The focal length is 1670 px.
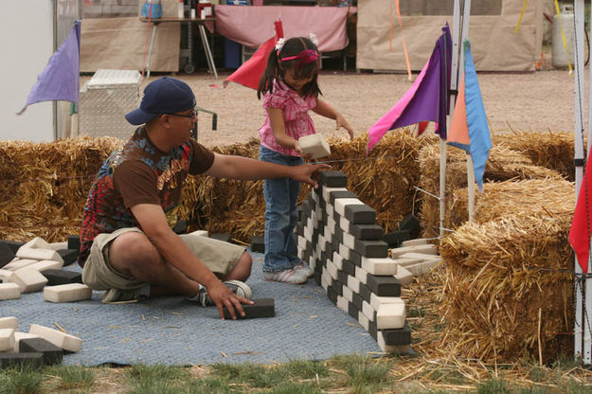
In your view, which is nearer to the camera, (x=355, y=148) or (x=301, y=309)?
(x=301, y=309)

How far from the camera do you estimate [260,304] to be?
8.70 m

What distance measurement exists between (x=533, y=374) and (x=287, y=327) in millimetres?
1689

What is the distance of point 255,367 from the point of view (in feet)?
23.5

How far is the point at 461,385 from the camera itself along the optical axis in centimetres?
692

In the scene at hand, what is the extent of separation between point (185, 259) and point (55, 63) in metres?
4.35

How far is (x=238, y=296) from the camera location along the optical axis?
28.3 feet

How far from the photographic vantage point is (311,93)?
997cm

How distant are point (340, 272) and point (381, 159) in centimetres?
322

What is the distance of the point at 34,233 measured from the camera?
12.1 metres

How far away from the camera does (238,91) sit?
91.3 ft

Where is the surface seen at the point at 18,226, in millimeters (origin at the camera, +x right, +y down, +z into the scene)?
(-2009, 216, 12072)

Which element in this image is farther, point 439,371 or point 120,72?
point 120,72

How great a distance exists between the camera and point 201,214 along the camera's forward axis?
1252cm

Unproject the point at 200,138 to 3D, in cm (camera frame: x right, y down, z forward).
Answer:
(-114, -70, 1992)

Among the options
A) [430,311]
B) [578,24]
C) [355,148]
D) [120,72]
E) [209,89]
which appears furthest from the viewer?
[209,89]

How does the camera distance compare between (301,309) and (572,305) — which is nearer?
(572,305)

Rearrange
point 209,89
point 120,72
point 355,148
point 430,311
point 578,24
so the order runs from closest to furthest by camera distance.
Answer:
point 578,24 < point 430,311 < point 355,148 < point 120,72 < point 209,89

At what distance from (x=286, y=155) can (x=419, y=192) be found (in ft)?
8.78

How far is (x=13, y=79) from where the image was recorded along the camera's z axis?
14513 millimetres

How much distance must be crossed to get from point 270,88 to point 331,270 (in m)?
1.13

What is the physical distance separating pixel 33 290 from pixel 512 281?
3.45 meters

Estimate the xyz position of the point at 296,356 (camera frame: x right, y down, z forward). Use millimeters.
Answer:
(0, 720, 7524)
